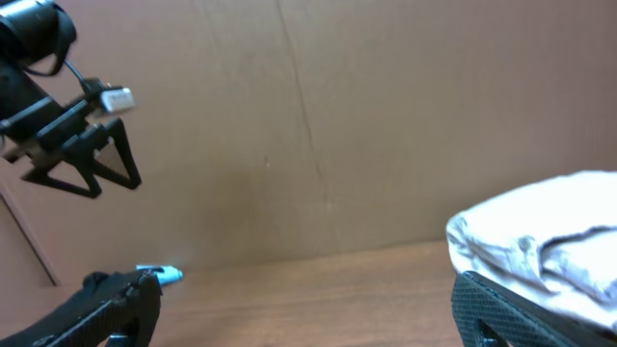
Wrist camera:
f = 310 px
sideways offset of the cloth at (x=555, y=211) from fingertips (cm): 31.9 to the right
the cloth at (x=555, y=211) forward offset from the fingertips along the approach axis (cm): 27.1
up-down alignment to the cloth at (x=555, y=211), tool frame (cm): 14.0 down
